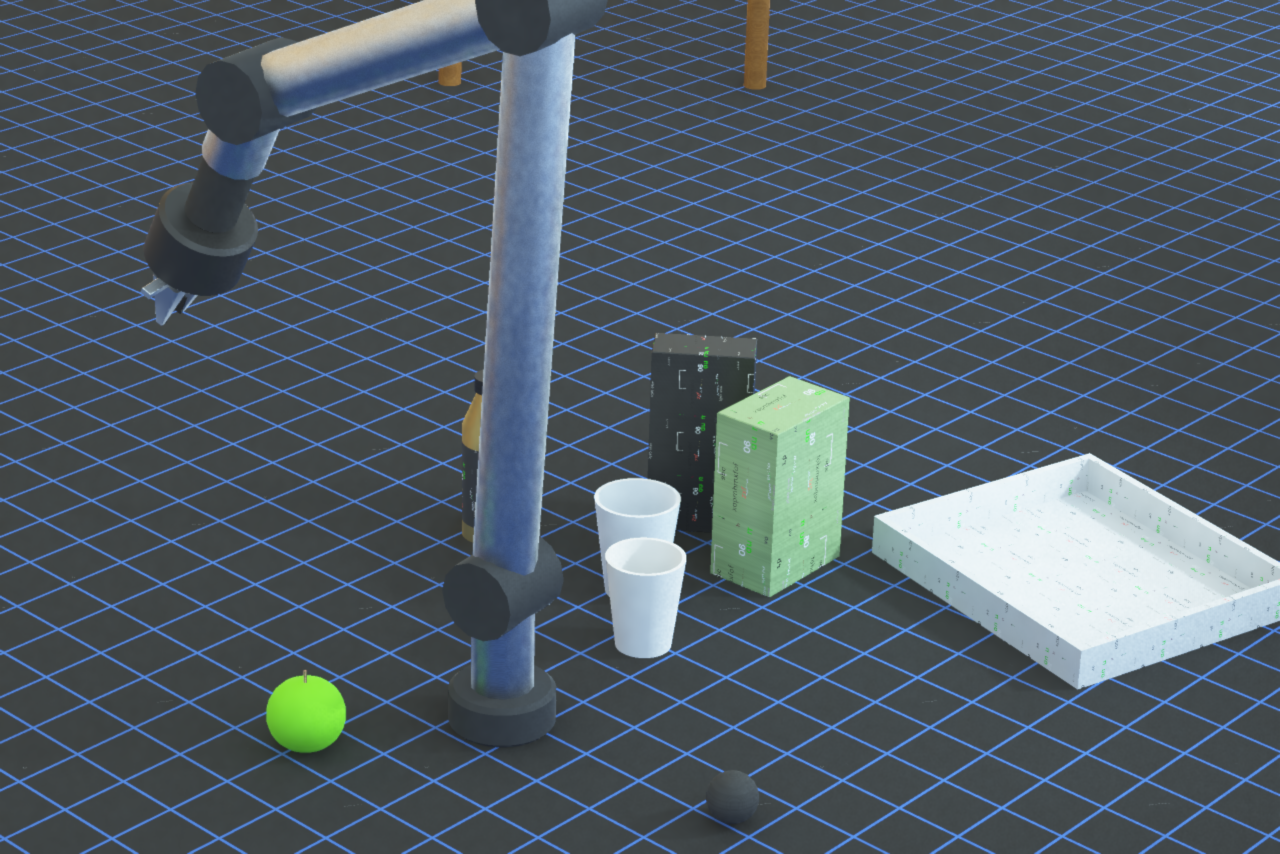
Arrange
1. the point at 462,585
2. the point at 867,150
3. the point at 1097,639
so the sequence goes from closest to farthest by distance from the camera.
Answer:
the point at 462,585 → the point at 1097,639 → the point at 867,150

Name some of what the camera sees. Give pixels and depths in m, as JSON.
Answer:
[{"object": "tray", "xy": [1082, 568], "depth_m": 2.650}, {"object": "ball", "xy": [732, 797], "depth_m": 2.249}]

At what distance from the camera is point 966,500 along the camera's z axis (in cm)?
270.4

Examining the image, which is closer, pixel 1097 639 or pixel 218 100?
pixel 218 100

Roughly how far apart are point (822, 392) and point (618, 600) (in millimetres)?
276

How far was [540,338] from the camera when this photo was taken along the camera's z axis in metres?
2.225

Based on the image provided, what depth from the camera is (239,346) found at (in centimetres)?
303.4

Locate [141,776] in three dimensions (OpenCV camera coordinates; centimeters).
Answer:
(-37.9, 26.6, 231.0)

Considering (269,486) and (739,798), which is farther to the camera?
(269,486)

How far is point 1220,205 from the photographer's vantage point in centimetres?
346.2

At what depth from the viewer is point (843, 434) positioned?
2.607m

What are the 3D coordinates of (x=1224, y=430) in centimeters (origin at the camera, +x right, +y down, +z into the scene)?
(56.2, 0.3, 292.0)

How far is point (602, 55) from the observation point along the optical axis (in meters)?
3.884

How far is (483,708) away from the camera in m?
2.348

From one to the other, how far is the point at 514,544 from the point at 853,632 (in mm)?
375

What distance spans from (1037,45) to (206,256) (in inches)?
73.54

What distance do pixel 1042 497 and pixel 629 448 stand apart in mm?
388

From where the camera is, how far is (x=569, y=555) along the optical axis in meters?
2.652
